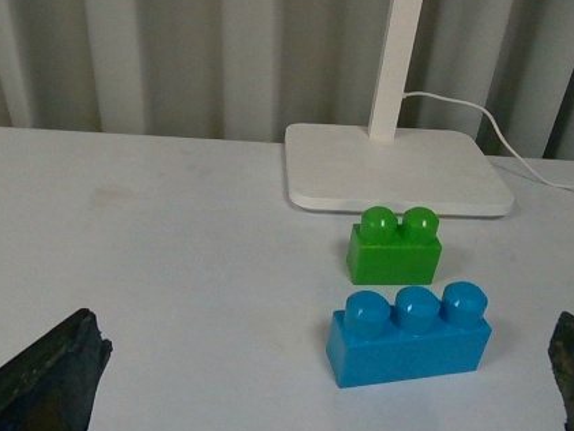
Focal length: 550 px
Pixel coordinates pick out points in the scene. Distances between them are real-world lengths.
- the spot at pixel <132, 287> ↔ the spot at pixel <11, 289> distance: 91 mm
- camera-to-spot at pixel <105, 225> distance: 478 mm
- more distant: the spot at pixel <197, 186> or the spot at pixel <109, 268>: the spot at pixel <197, 186>
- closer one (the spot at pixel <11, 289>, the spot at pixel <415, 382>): the spot at pixel <415, 382>
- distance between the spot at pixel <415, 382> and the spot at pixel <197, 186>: 298 mm
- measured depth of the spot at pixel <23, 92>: 650 mm
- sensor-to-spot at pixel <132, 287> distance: 411 mm
